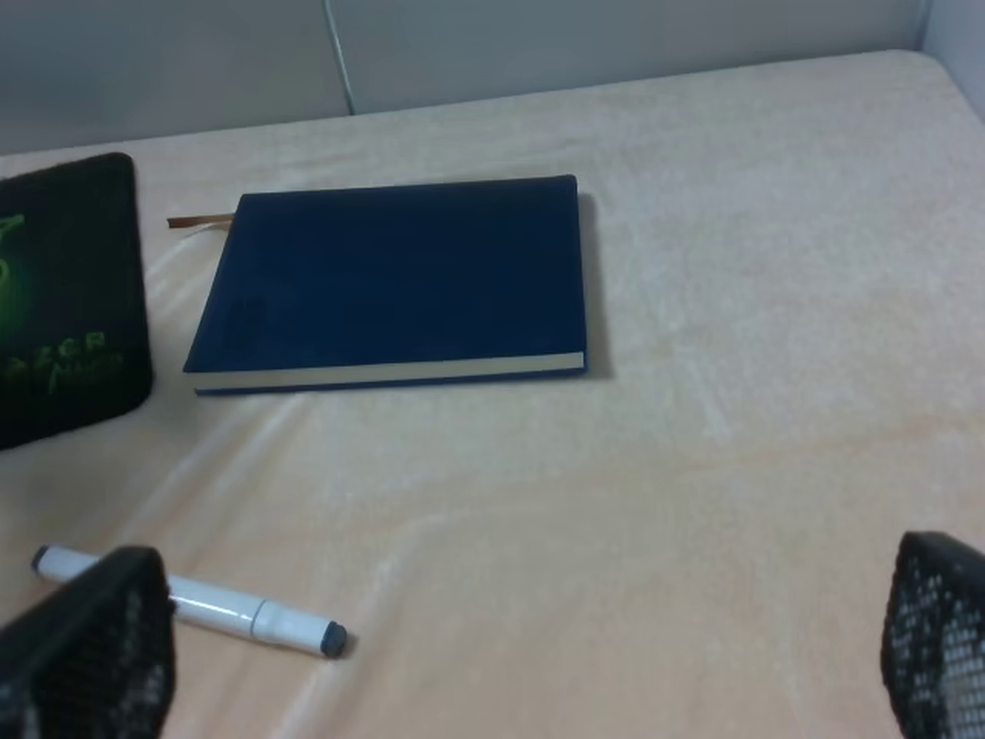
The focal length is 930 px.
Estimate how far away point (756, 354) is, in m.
0.487
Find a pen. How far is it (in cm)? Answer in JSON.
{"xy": [251, 616], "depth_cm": 39.1}
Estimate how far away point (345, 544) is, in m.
0.427
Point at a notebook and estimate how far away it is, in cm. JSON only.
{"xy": [416, 284], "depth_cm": 52.1}
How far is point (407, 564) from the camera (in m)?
0.417
